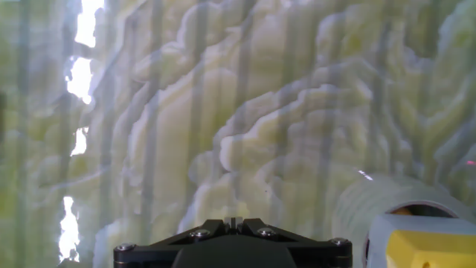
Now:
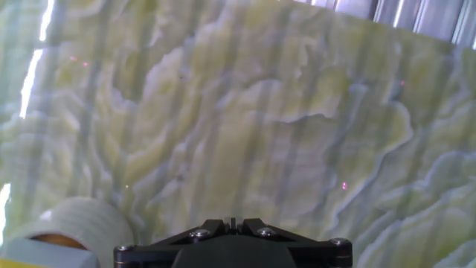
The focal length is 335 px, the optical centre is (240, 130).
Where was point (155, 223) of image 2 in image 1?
[462, 191]
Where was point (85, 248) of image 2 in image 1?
[450, 215]
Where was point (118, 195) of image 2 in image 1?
[419, 165]
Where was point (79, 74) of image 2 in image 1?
[369, 37]
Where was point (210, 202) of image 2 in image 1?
out of view
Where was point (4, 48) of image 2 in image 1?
[288, 23]
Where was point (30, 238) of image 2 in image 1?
[391, 212]
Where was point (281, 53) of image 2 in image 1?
out of view
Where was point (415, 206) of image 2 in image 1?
out of view
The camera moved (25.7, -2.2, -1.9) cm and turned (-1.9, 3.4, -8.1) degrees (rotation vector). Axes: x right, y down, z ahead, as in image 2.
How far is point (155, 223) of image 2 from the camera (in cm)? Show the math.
Same point in image 1: (462, 191)
Lens distortion: small
With the camera's turn undone = (462, 191) rotated by (1.9, -3.4, 8.1) degrees = (424, 206)
Parallax in x = 424 - 155 = 269 px
Pixels from centre = 424 - 240 = 184 px
Depth = (focal length * move right - pixels from centre * move ahead) / parallax = (335 * 25.7 - 184 * (-1.9)) / 269 = (8609.5 - (-349.6)) / 269 = 8959.1 / 269 = 33.3 cm
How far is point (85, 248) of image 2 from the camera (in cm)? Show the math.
Same point in image 1: (450, 215)
Lens distortion: small
With the camera's turn undone = (450, 215) rotated by (1.9, -3.4, 8.1) degrees = (409, 227)
Parallax in x = 409 - 85 = 324 px
Pixels from centre = 409 - 240 = 169 px
Depth = (focal length * move right - pixels from centre * move ahead) / parallax = (335 * 25.7 - 169 * (-1.9)) / 324 = (8609.5 - (-321.1)) / 324 = 8930.6 / 324 = 27.6 cm
